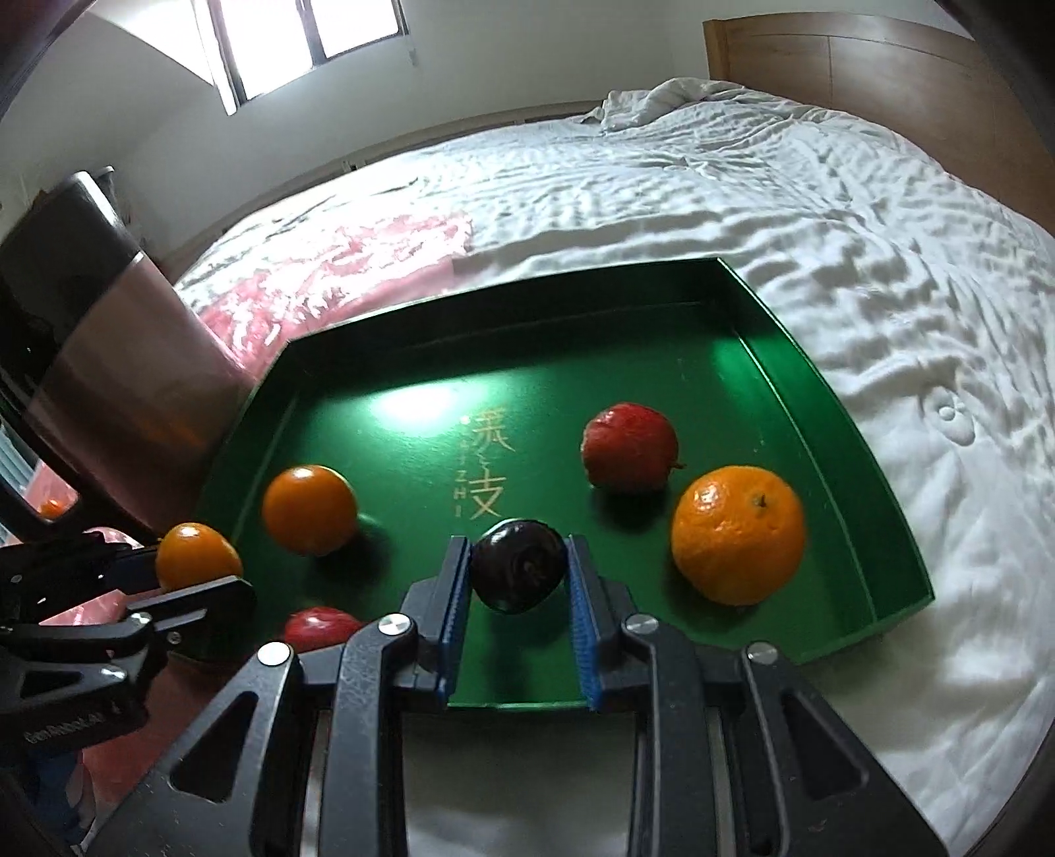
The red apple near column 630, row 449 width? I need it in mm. 36 mm
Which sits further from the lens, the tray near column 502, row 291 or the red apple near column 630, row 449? The tray
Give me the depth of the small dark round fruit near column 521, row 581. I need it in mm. 110 mm
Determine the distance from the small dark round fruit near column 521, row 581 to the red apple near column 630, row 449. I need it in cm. 6 cm
